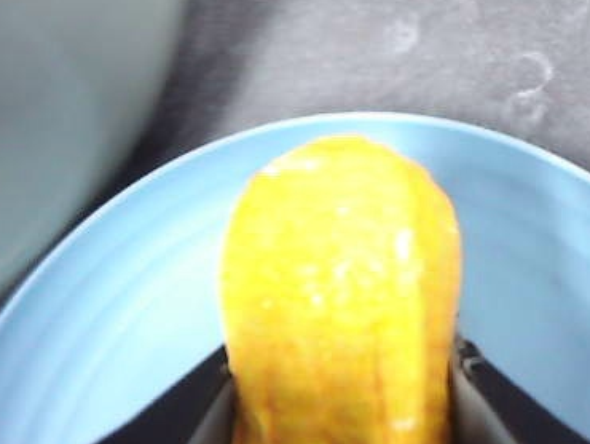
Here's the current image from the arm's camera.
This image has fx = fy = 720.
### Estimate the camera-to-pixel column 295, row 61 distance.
22.7 centimeters.

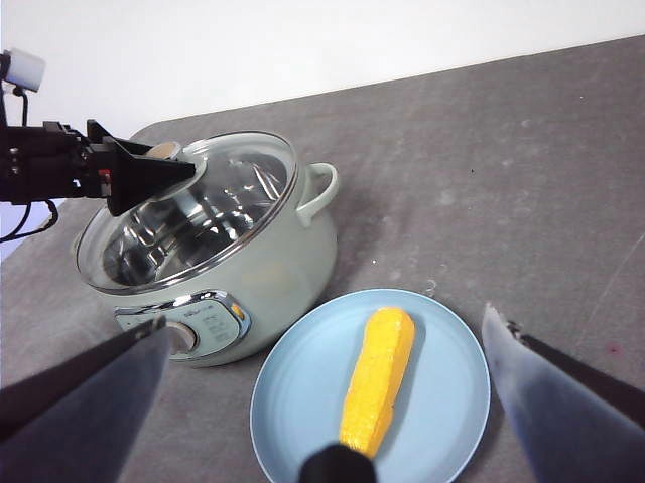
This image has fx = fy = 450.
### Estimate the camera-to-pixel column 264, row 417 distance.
39.0 centimeters.

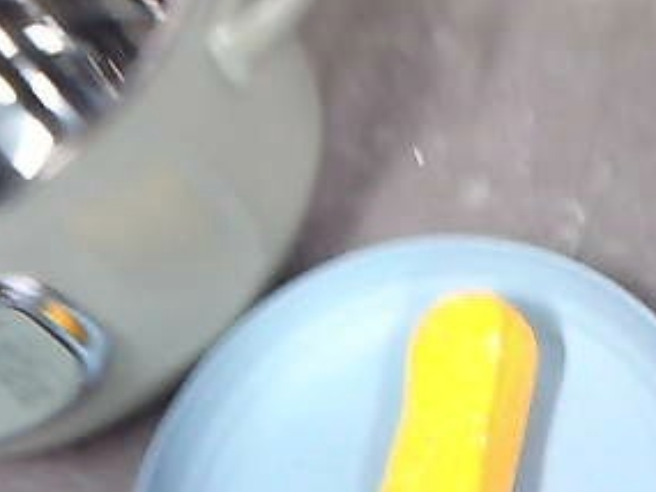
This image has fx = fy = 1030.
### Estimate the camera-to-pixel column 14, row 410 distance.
36.2 centimeters.

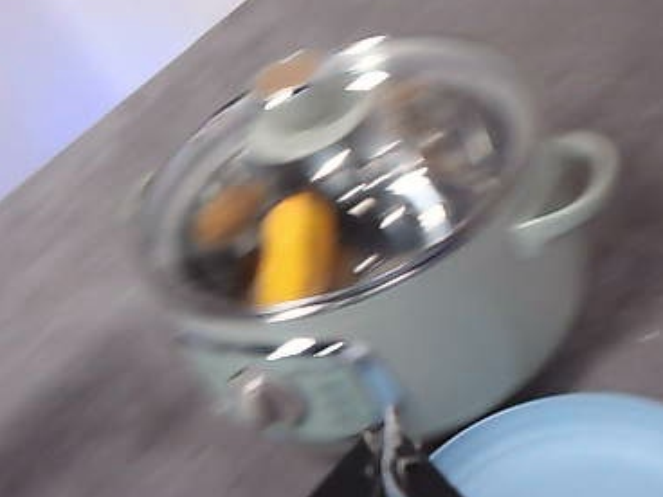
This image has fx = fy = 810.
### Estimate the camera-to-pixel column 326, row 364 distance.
38.5 centimeters.

